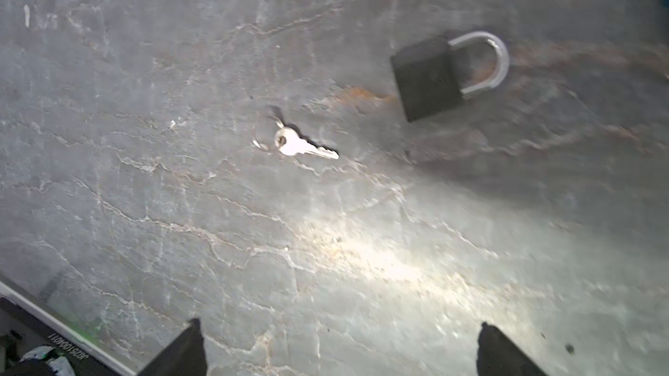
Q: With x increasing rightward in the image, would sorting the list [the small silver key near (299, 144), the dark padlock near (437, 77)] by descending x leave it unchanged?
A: no
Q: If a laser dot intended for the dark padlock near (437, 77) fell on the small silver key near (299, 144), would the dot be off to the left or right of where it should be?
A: left
